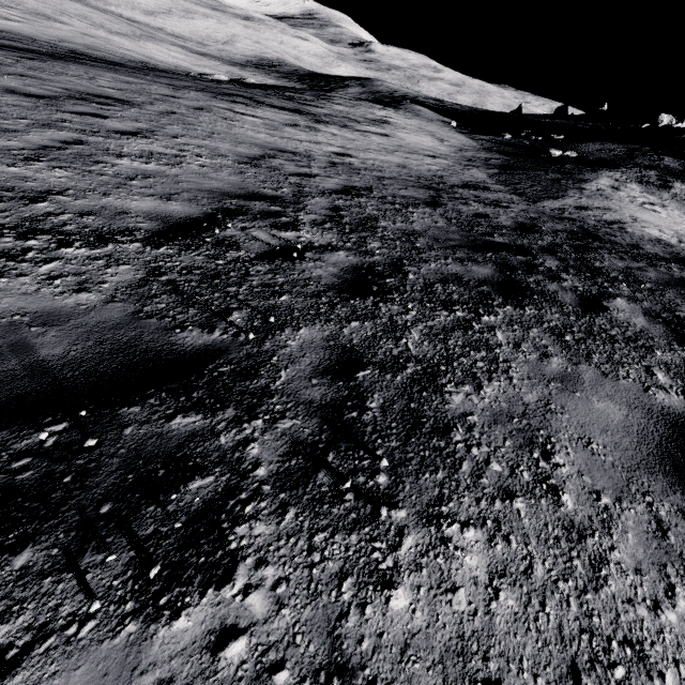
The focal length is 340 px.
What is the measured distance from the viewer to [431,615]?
142 cm

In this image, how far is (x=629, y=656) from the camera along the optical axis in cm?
147

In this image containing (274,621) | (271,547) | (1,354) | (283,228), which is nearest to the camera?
(274,621)

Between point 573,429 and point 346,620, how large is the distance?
2.08 meters

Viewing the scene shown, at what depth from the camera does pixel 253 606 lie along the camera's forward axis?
4.39 feet

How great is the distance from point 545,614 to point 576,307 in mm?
3983

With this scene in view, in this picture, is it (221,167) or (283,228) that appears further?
(221,167)

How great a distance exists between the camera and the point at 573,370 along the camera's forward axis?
124 inches

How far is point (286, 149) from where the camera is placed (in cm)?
889

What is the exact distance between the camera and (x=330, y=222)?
532cm

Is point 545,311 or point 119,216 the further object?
point 545,311

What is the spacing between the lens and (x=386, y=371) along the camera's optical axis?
264cm

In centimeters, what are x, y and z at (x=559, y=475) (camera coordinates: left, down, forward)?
(-135, 83, 214)

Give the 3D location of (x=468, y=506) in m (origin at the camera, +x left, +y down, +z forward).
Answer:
(-0.67, 0.88, 1.84)

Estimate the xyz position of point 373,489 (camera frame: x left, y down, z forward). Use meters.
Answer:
(-0.16, 0.78, 1.81)

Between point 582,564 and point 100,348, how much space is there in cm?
310

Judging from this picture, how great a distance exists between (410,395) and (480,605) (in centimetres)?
124

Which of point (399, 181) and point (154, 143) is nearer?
point (154, 143)

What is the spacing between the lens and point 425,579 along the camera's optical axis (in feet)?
4.98

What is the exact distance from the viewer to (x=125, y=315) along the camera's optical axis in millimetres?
2633

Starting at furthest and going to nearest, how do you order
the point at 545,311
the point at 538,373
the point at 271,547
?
the point at 545,311
the point at 538,373
the point at 271,547

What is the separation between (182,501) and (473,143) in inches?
1049

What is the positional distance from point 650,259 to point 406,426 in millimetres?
8710
